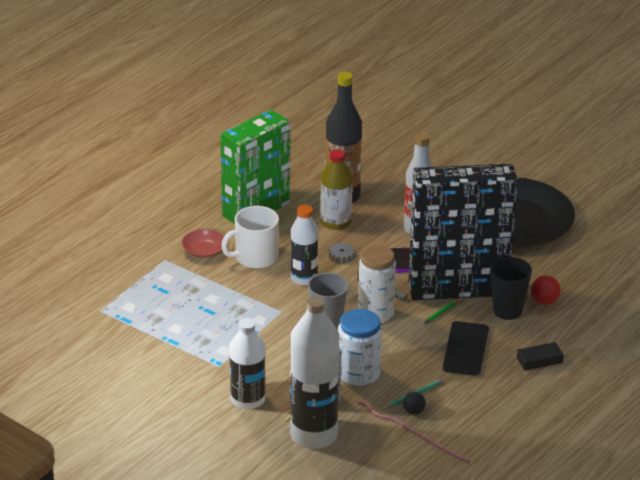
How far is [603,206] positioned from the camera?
4682 mm

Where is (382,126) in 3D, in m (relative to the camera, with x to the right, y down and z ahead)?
(0.141, -0.255, 4.923)

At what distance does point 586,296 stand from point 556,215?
27.0 centimetres

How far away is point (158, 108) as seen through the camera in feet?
16.31

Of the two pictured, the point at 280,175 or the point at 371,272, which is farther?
the point at 280,175

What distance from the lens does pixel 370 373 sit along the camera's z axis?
4177 mm

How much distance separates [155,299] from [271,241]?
0.27m

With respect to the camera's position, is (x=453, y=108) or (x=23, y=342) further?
(x=453, y=108)

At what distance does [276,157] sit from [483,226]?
0.51m

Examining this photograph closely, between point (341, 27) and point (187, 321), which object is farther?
point (341, 27)

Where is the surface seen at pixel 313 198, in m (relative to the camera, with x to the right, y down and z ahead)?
(-0.014, -0.089, 4.694)

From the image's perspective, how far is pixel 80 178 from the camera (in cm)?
474.5

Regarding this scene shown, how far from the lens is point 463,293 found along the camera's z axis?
4412 mm

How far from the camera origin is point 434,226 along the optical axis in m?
4.30

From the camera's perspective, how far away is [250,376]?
4090 mm

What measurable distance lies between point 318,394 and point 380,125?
3.624ft

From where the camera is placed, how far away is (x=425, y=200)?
167.95 inches
